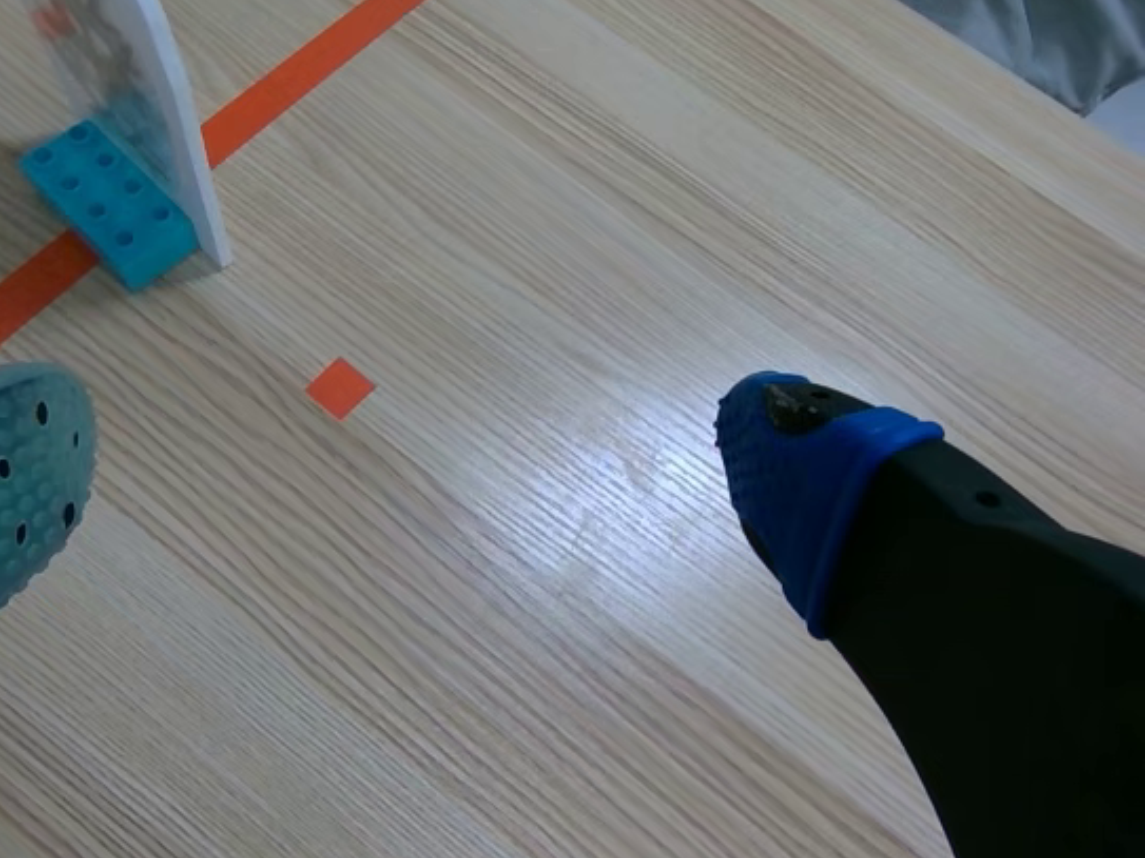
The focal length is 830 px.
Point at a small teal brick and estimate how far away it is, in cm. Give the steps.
Position in the image: (79, 171)
Endpoints: (52, 139), (171, 267)
Span in pixels = sqrt((171 - 52)^2 + (267 - 139)^2) = 175 px
Physical span: about 6.7 cm
Depth = focal length * physical span / span in pixels = 830 * 6.7 / 175 = 31.8 cm
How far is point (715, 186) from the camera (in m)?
0.39
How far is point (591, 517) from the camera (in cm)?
31.8
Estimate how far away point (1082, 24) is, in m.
0.60
